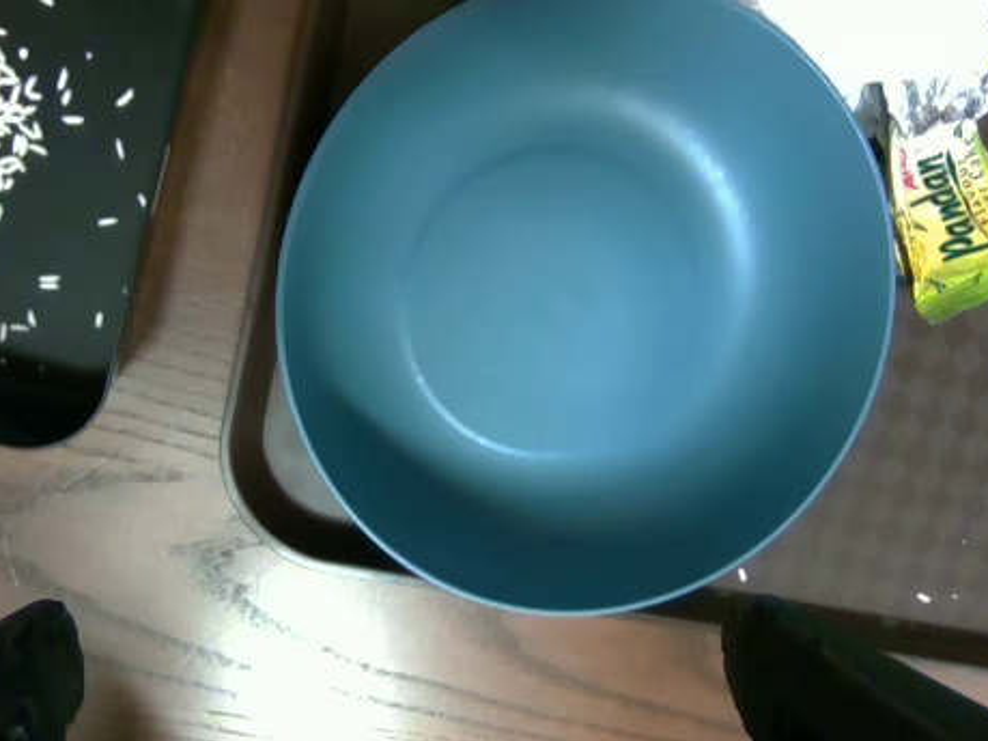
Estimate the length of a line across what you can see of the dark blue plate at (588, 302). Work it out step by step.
Real size ≈ 20.2 cm
Edge pixels: (276, 308), (894, 308)
Apparent size = 894 - 276 = 618 px
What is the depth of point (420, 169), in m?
0.24
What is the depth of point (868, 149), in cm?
21.8
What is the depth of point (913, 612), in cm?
31.0
